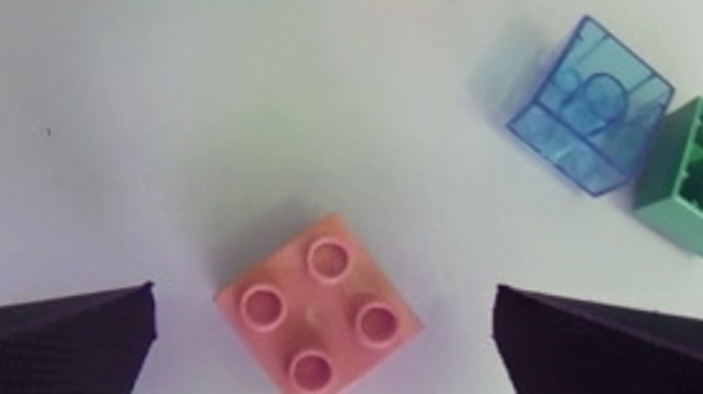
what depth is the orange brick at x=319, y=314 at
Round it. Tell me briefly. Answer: In camera coordinates, the orange brick at x=319, y=314 has a depth of 11 centimeters.
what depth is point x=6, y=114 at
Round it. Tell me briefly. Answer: In camera coordinates, point x=6, y=114 has a depth of 13 centimeters.
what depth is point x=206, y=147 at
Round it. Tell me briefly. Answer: In camera coordinates, point x=206, y=147 has a depth of 14 centimeters.
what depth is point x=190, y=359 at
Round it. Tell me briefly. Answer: In camera coordinates, point x=190, y=359 has a depth of 13 centimeters.
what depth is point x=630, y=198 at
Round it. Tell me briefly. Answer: In camera coordinates, point x=630, y=198 has a depth of 15 centimeters.
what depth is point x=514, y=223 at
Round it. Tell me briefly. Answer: In camera coordinates, point x=514, y=223 has a depth of 14 centimeters.
